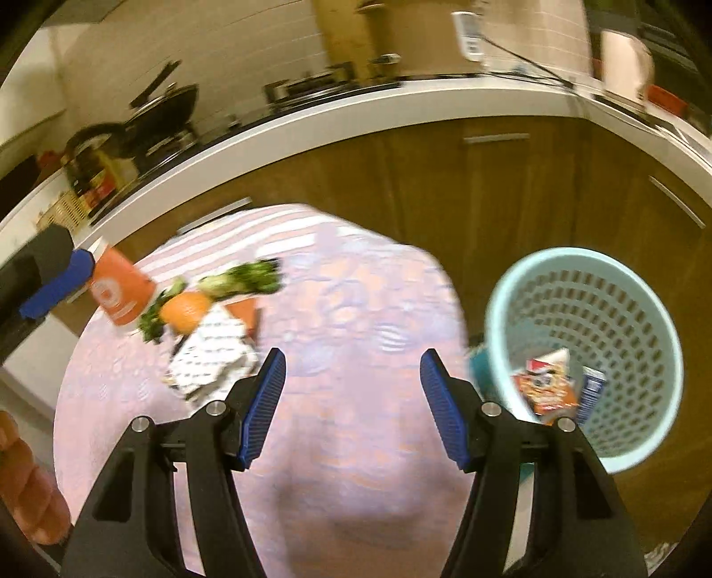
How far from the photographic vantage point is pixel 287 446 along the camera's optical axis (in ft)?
0.509

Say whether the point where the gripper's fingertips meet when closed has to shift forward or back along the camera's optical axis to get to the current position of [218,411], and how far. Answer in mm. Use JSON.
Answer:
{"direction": "back", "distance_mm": 59}

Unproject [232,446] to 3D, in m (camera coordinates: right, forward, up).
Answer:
(-0.034, 0.061, -0.043)

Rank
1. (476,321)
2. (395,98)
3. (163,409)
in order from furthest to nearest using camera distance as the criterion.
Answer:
1. (476,321)
2. (395,98)
3. (163,409)

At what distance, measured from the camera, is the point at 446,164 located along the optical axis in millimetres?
407

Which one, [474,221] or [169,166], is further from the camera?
[474,221]

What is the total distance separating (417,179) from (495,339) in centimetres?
30.4

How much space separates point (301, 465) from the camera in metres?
0.145

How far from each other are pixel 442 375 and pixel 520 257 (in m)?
0.650

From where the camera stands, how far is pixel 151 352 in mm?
236

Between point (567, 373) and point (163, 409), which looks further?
point (567, 373)

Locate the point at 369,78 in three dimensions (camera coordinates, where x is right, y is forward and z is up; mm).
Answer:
(35, 513, 505)

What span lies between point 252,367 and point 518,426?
0.180 m

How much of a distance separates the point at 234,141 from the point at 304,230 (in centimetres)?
18.7

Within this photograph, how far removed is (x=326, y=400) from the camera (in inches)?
6.86

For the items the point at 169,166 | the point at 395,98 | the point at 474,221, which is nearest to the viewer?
the point at 395,98

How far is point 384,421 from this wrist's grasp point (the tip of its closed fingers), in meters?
0.057

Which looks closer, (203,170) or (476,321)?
(203,170)

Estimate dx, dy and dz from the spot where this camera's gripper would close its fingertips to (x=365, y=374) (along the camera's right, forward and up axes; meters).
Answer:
(0.006, 0.053, -0.022)

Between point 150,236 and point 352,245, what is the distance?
15.17 inches

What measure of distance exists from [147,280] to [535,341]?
1.852 ft

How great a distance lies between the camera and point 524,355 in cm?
38.7

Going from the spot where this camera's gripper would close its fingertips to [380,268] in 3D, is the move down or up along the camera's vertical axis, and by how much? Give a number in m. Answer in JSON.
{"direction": "up", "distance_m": 0.055}

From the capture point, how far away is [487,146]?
0.386 m

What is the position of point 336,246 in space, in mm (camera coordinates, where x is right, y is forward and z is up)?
(-19, 277, 44)

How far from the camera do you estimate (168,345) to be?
0.238 m

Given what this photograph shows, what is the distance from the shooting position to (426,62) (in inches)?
15.73
